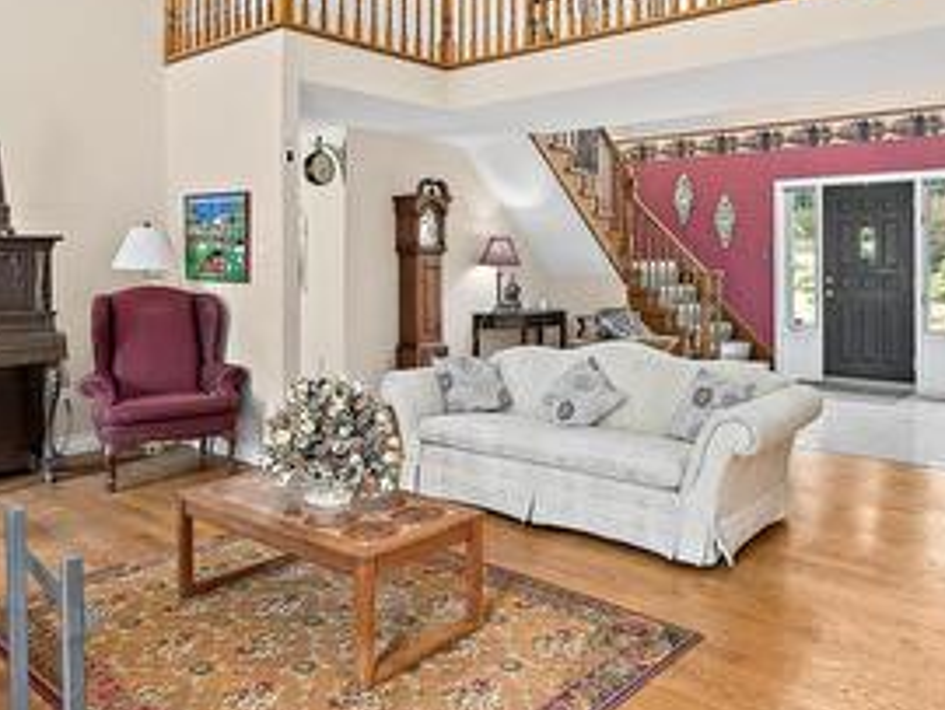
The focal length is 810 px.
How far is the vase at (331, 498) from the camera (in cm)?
288.3
